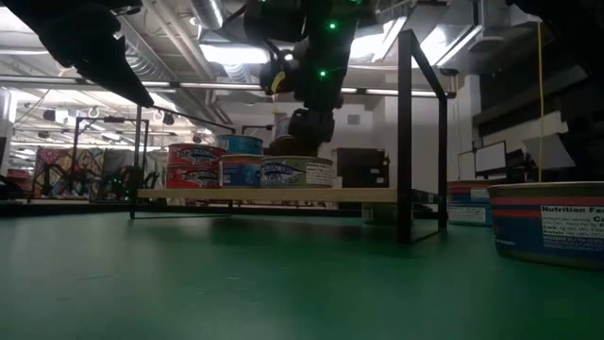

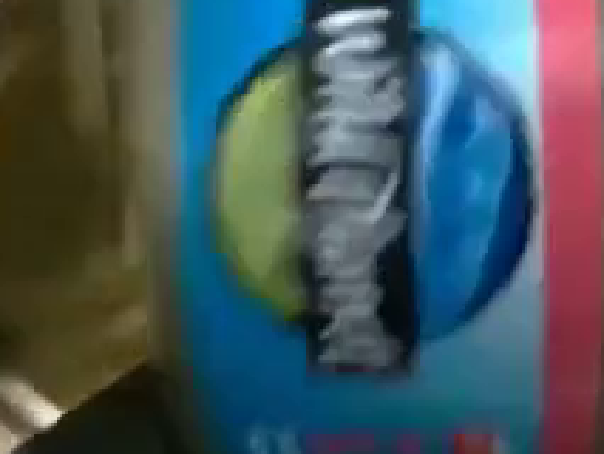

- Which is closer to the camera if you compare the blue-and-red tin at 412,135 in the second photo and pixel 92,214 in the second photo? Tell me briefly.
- It's the blue-and-red tin at 412,135 in the second photo.
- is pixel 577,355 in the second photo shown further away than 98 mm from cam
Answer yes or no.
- no
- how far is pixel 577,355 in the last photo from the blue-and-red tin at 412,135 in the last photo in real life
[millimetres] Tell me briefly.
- The distance is about 23 mm.
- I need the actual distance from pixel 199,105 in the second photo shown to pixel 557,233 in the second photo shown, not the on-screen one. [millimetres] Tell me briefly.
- Estimated: 30 mm.
